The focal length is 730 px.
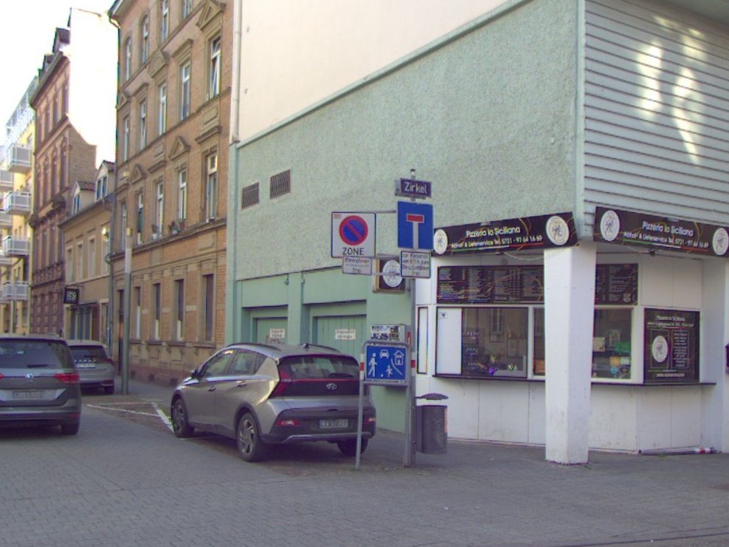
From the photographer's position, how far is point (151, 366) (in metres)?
23.8

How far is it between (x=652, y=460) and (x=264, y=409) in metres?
5.36

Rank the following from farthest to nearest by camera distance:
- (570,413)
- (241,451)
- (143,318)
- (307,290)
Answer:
(143,318)
(307,290)
(570,413)
(241,451)

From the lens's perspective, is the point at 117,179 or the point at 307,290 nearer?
the point at 307,290

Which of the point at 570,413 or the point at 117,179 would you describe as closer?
the point at 570,413

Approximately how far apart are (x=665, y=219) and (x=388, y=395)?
17.2ft

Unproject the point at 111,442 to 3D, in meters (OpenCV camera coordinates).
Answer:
(-3.73, 2.39, 10.37)

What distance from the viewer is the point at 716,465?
9751 millimetres

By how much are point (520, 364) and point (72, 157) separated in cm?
3183

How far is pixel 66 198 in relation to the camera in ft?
121

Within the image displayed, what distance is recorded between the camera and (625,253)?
11354mm

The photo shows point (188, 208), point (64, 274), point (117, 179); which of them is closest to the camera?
point (188, 208)

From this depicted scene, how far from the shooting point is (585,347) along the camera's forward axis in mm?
11504

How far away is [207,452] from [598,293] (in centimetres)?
629

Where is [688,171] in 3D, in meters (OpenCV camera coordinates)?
(4.72, -1.42, 11.16)

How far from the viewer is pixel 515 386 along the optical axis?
11667 mm

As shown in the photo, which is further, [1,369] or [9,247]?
[9,247]

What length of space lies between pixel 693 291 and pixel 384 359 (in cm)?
582

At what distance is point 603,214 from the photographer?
32.6ft

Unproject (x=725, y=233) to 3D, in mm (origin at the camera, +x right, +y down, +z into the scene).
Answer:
(5458, -567, 11557)

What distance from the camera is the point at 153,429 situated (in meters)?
11.8

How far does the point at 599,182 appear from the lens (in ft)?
32.9

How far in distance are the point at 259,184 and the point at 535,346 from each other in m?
8.51
